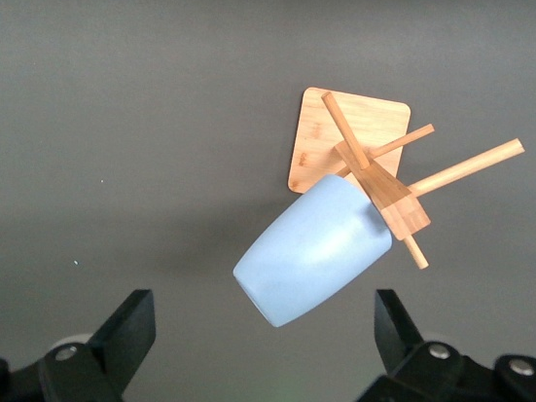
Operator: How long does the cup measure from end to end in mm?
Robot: 108 mm.
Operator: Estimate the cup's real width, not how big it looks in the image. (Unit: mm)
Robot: 69 mm.
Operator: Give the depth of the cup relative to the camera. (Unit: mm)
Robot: 266 mm.
